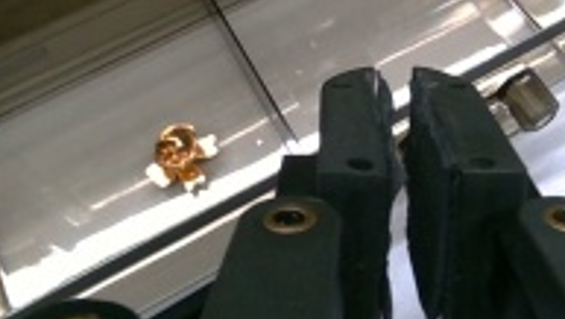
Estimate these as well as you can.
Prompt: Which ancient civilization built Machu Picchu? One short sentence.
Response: Machu Picchu was built by the Inca.

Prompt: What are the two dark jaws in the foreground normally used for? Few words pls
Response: Gripping and holding objects

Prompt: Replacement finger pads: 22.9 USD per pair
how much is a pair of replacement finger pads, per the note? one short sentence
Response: A pair of replacement finger pads costs 22.9 USD.

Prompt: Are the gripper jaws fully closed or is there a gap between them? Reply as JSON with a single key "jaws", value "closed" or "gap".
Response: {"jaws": "gap"}

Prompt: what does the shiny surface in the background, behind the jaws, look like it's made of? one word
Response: Metal

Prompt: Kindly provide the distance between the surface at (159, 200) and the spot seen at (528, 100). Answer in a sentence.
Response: The spot seen at (528, 100) lies at a distance from the surface at (159, 200) of about 8.8 cm.

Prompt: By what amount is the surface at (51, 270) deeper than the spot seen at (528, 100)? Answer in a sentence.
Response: In this image, the surface at (51, 270) is behind the spot seen at (528, 100) by roughly 2.2 cm.

